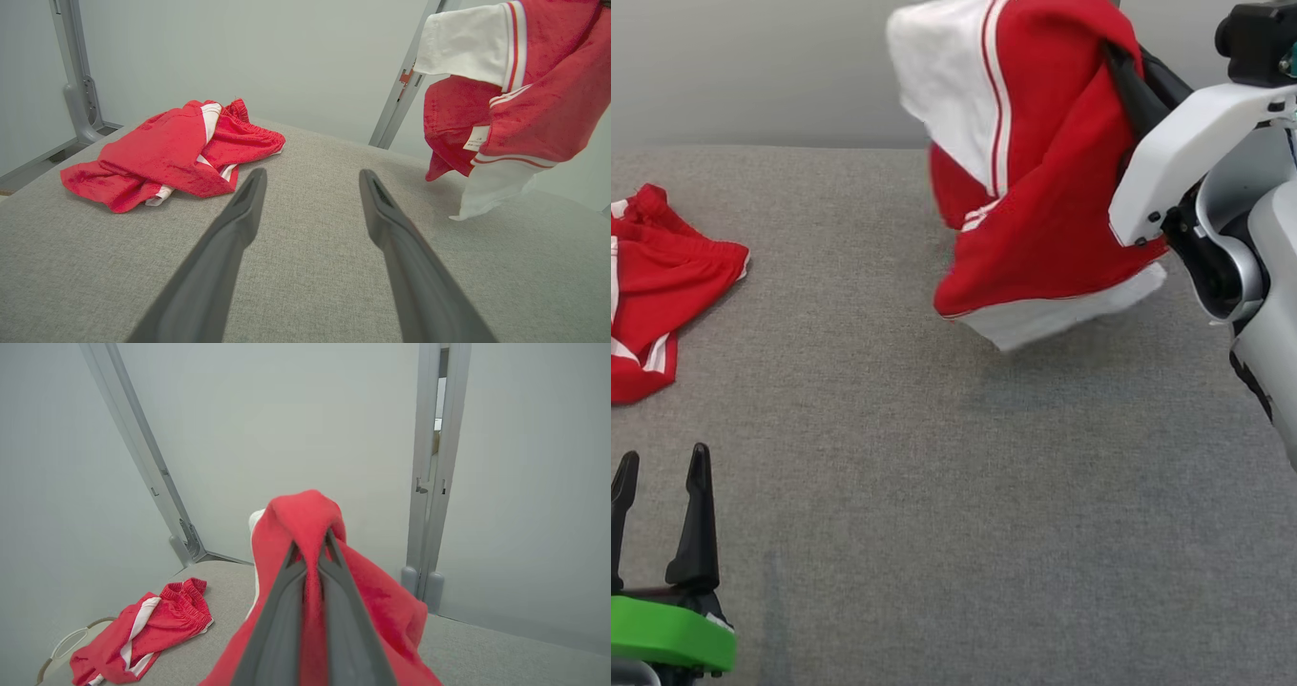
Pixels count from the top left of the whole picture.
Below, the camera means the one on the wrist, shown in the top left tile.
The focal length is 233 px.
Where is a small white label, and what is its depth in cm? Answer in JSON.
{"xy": [474, 139], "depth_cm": 25.5}
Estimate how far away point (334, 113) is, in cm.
74.5
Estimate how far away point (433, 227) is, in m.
0.29
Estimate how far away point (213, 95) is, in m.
0.75
